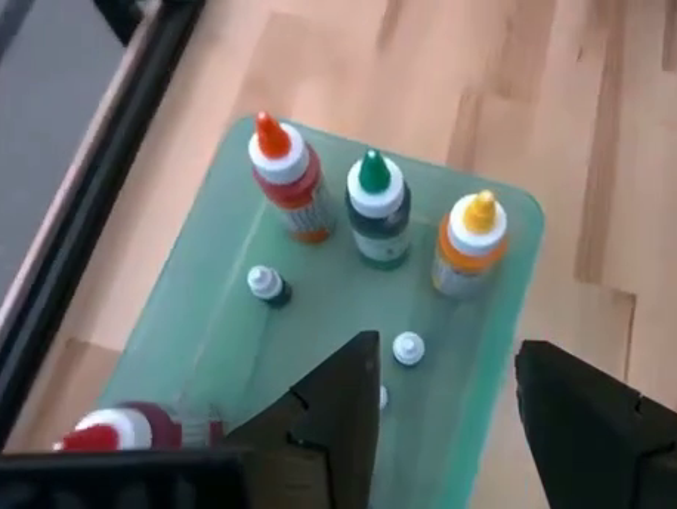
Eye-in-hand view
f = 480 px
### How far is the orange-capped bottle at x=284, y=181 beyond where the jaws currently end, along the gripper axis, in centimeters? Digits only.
14

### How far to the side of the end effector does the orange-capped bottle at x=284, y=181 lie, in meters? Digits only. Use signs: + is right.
-0.07

